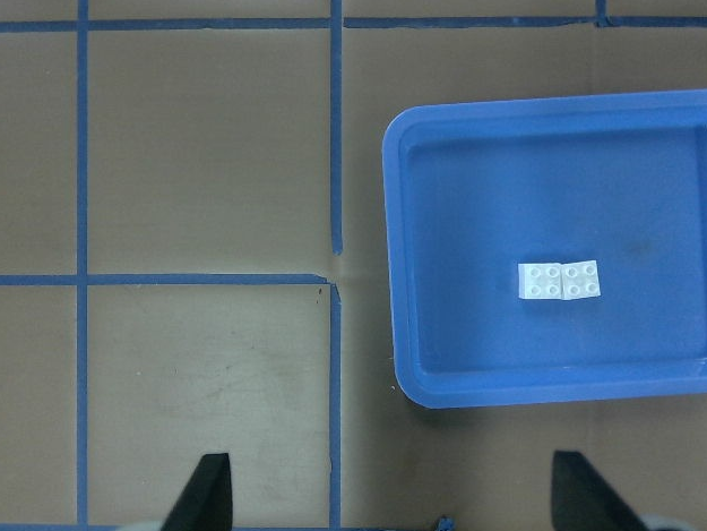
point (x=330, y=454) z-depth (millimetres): 492
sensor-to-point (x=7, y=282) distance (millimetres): 497
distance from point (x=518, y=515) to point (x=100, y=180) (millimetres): 504
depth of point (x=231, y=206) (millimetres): 494
